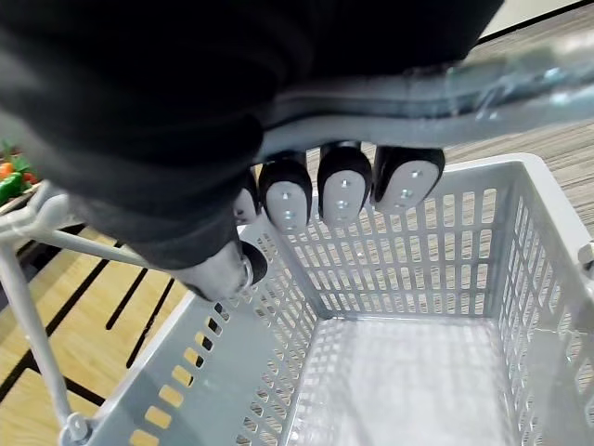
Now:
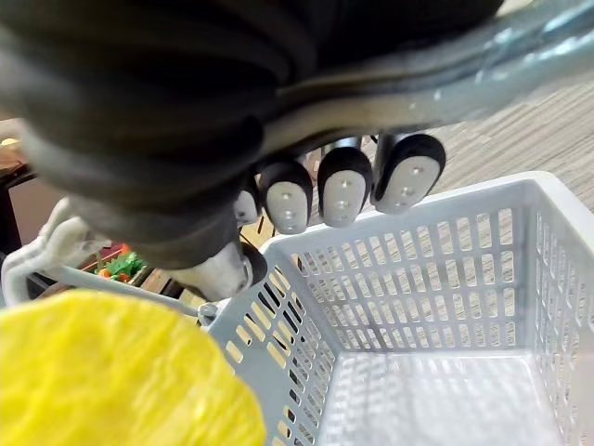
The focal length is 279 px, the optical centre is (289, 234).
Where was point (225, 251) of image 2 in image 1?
on the gripper
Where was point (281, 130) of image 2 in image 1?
on the gripper
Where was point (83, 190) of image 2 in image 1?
on the gripper
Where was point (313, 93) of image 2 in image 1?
on the gripper
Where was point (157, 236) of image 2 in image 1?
on the gripper
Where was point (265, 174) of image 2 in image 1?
on the gripper
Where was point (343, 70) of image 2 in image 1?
on the gripper
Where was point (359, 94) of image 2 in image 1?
on the gripper
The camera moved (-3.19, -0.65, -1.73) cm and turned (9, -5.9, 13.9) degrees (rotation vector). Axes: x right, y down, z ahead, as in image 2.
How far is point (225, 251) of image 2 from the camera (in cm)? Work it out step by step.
In image 1: it moves with the camera, so can't triangulate
Depth ≈ 8.7 cm
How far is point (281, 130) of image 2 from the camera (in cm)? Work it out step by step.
In image 1: it moves with the camera, so can't triangulate
Depth ≈ 7.4 cm
